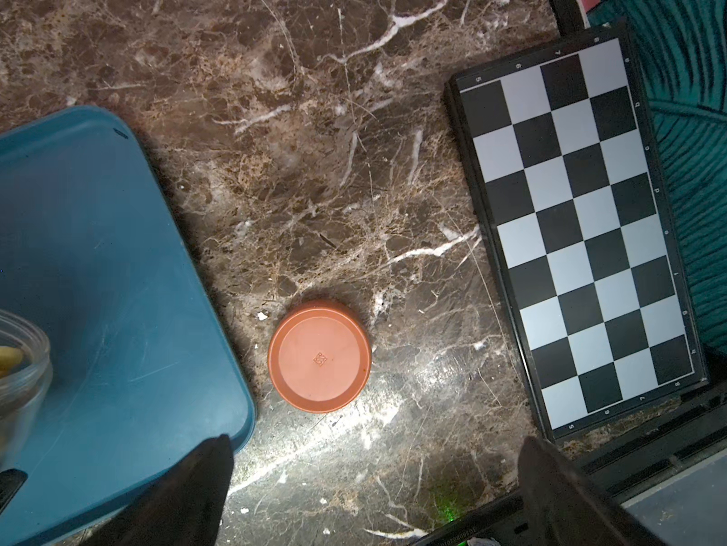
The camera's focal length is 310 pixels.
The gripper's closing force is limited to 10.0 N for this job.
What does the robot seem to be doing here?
It seems to be getting ready to pick up the round orange item from the marble surface.
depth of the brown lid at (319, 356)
238 mm
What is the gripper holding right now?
Nothing, it's empty
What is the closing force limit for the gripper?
The closing force limit is 10.0 N.
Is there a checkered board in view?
Yes, there is a black and white checkered board.
